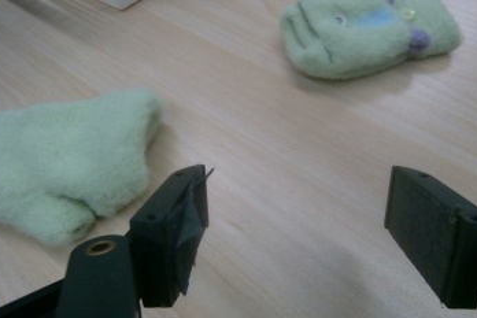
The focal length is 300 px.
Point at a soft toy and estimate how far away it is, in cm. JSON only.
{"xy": [350, 37], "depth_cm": 17.5}
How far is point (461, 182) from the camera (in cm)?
15.0
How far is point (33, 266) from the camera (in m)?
0.139
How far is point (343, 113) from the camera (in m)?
0.177
